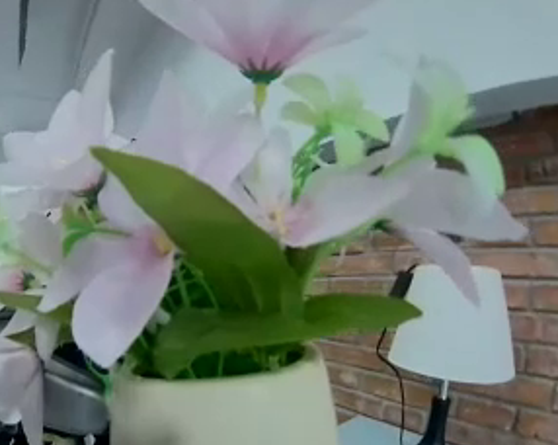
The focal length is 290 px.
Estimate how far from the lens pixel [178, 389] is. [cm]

5.8

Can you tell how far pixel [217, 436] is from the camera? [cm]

5.4

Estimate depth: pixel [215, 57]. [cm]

118.0

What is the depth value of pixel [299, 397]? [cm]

6.6

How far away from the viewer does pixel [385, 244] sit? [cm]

70.4

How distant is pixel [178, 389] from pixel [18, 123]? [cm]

424.7

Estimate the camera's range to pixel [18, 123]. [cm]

278.0

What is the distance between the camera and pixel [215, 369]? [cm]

6.8

